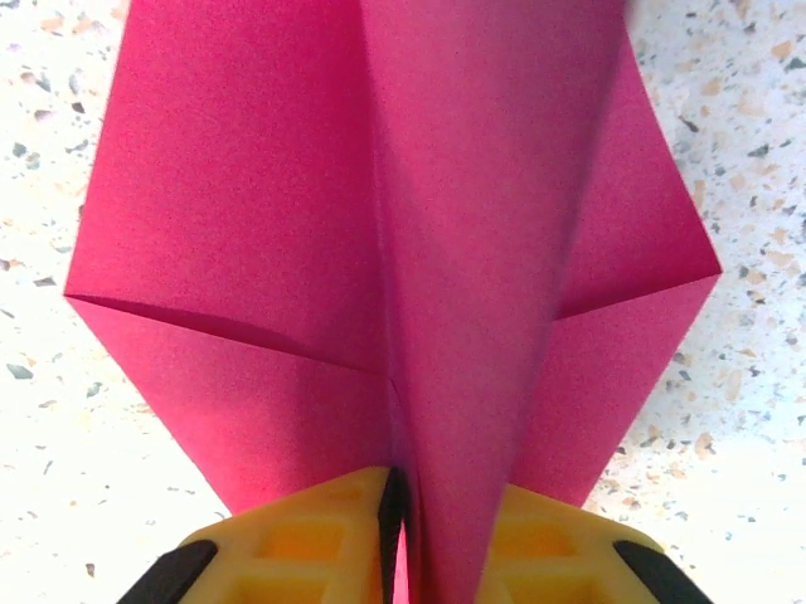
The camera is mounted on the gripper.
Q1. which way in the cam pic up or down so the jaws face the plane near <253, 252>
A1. up

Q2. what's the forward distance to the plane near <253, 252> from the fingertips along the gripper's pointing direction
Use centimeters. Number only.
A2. 0.6

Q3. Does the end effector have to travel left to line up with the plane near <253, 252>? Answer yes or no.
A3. yes

